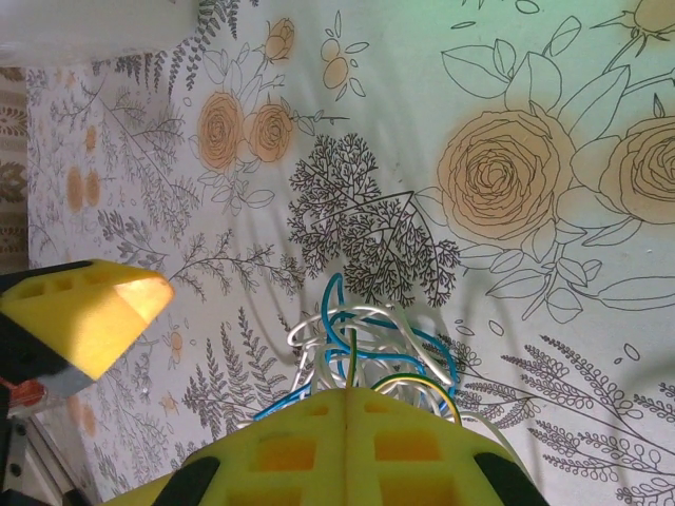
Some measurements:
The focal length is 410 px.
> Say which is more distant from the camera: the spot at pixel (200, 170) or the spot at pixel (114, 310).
the spot at pixel (200, 170)
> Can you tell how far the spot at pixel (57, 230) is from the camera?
approx. 0.385 m
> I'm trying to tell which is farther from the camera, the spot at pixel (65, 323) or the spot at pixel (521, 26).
the spot at pixel (65, 323)
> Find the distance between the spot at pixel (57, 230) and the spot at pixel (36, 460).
approx. 0.295 m
